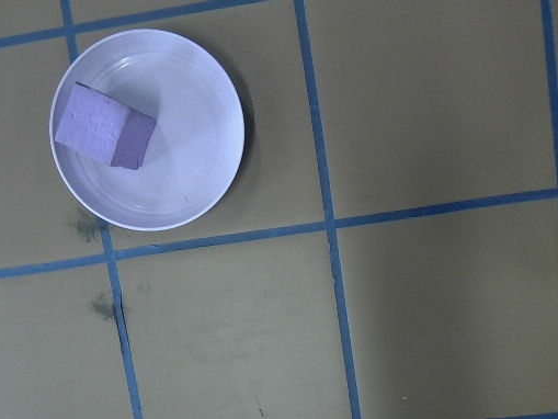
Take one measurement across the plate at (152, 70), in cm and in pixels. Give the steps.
Real span ≈ 19.8 cm
Opposite edges: (146, 30), (146, 229)
Span in pixels = 229 - 30 = 199 px
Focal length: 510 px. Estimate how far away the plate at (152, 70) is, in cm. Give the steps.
Depth = focal length × real span / span in pixels = 510 × 19.8 / 199 = 50.7 cm
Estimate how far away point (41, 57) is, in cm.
53.1
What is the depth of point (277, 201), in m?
0.535
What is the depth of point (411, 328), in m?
0.542
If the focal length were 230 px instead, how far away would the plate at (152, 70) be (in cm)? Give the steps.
Depth = focal length × real span / span in pixels = 230 × 19.8 / 199 = 22.9 cm
